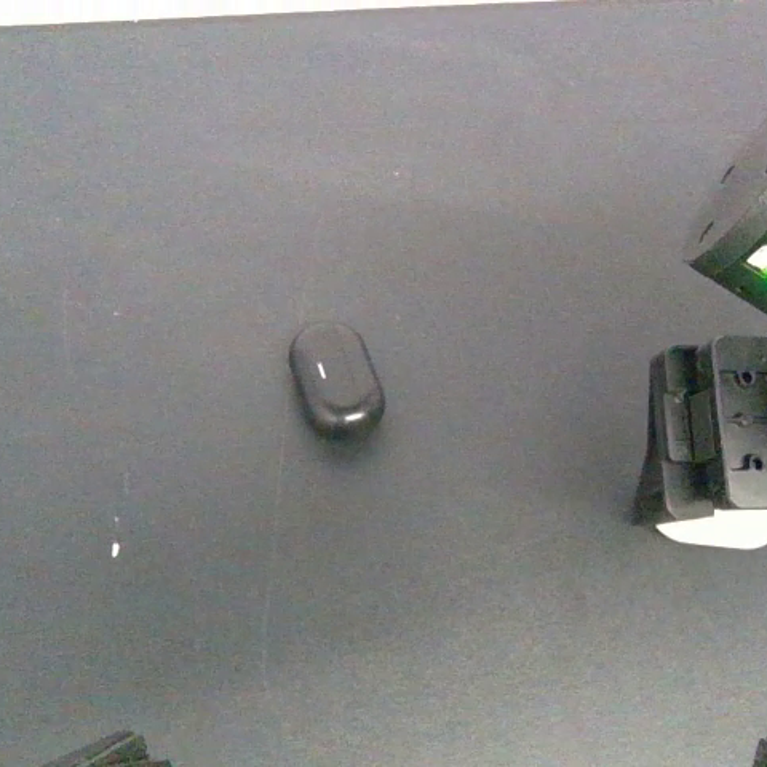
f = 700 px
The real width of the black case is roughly 3.9 centimeters.
